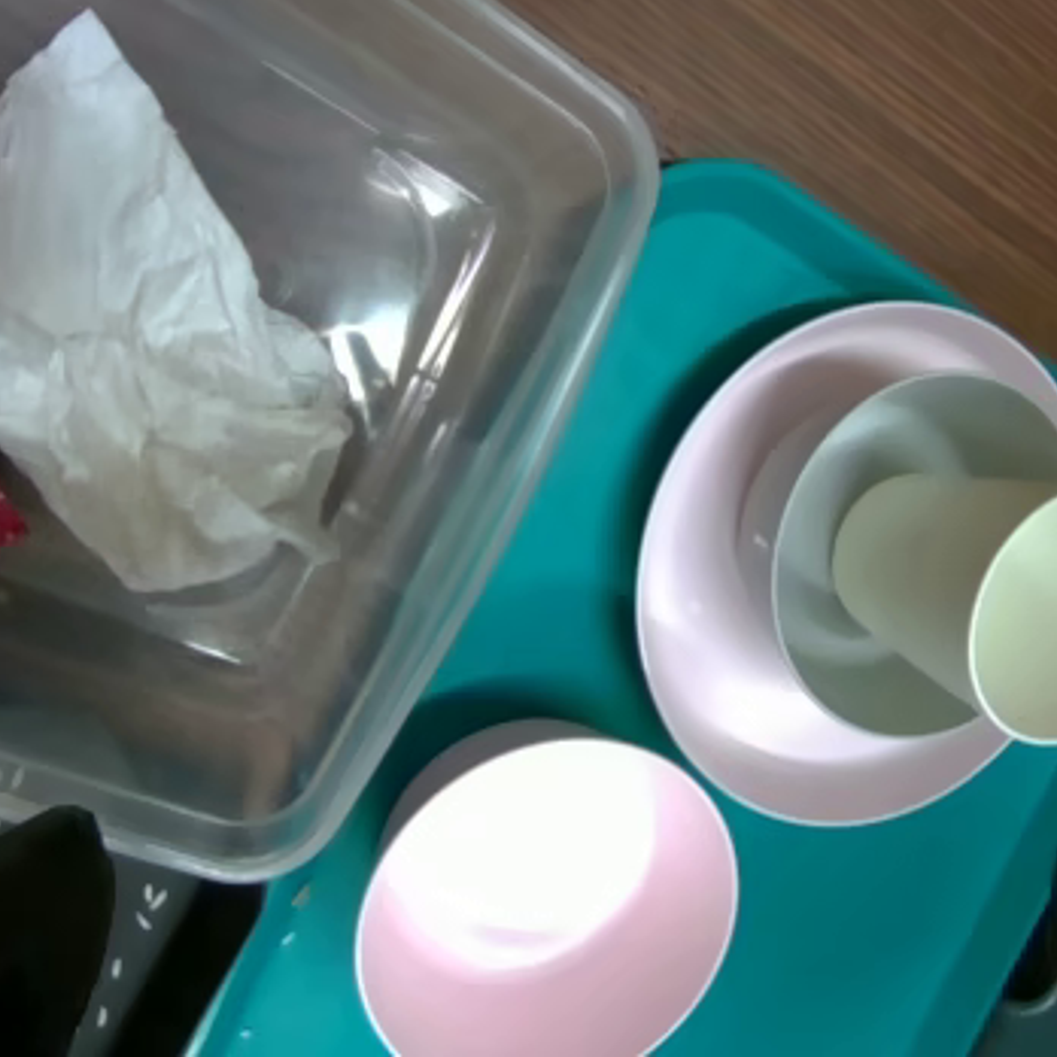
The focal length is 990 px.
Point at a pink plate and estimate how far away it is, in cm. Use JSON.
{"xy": [797, 763], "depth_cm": 36.2}
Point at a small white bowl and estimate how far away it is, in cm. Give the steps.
Pixel: (554, 888)
Endpoints: (369, 888), (736, 888)
Apparent size = 736 - 369 = 367 px
Physical size ~ 11.5 cm
Distance = focal length * physical size / apparent size = 990 * 11.5 / 367 = 31.0 cm
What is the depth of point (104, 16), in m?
0.255
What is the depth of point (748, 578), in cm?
34.3
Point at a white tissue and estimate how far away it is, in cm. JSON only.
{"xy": [86, 332], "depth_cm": 24.1}
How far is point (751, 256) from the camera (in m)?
0.327
